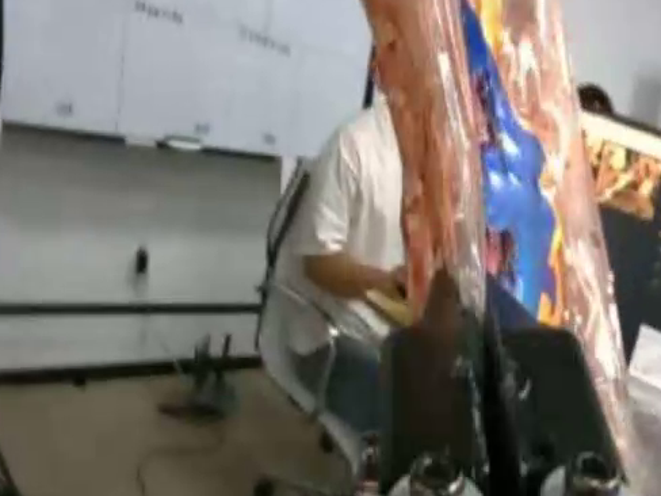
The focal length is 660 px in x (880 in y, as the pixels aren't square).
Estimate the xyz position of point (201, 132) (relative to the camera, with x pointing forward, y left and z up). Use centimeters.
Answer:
(285.4, 52.6, 35.3)

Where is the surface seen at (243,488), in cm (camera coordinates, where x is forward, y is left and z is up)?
(242.0, 31.6, -66.2)

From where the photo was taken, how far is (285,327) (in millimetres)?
2012

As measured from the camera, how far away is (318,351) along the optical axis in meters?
1.92

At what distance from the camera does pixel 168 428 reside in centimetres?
267.4

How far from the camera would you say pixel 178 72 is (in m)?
2.77

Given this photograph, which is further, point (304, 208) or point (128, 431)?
point (128, 431)

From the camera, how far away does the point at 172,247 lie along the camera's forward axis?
300.1 cm

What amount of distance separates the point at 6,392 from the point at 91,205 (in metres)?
0.63

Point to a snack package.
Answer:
(466, 69)

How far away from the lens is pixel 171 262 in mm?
3017

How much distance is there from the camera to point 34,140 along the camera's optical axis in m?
2.61

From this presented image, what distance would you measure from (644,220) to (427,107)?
4.285 ft

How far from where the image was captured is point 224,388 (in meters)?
3.08

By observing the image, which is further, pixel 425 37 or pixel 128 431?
pixel 128 431

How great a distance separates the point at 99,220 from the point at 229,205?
0.56 metres

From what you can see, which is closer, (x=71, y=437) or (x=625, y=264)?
(x=625, y=264)

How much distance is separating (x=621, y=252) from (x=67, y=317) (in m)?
2.21
